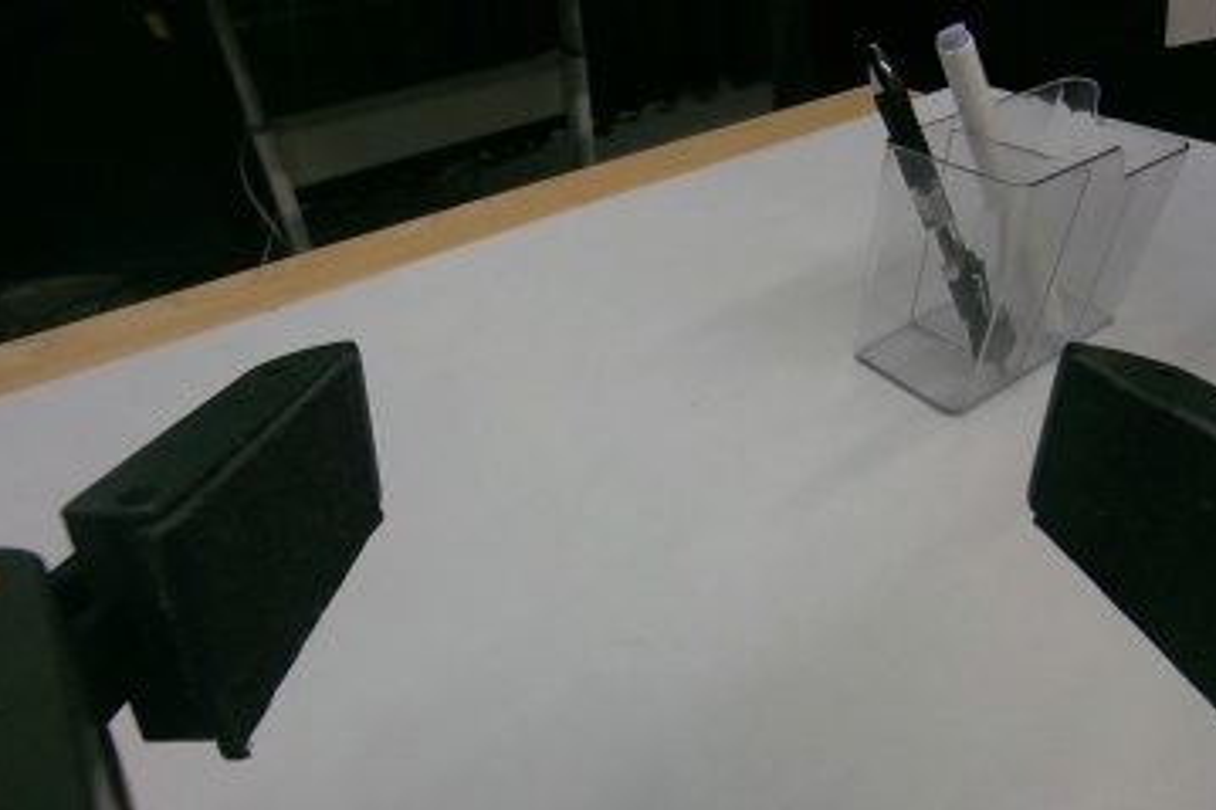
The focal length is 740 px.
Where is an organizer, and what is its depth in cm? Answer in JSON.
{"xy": [1055, 191], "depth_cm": 25.4}
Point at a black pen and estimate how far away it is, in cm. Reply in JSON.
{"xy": [967, 279], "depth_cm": 27.8}
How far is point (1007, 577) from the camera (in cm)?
24.5
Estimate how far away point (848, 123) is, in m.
0.590
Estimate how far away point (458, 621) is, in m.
0.241
